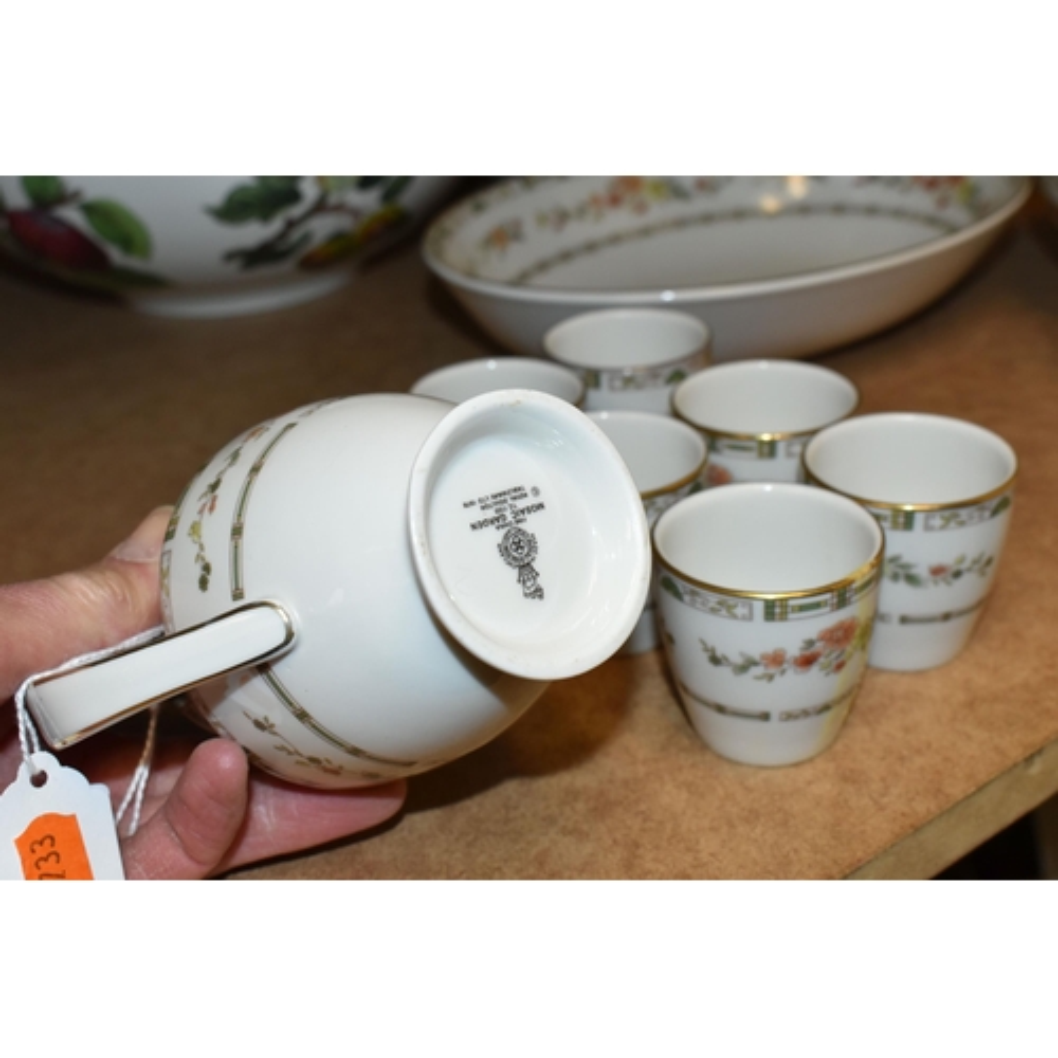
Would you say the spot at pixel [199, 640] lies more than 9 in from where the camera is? Yep
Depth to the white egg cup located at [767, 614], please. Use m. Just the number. 0.410
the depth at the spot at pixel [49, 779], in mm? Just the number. 397
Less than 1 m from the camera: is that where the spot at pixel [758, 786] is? Yep
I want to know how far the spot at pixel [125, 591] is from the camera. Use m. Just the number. 0.418
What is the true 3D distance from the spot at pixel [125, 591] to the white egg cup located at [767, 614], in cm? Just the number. 13.3
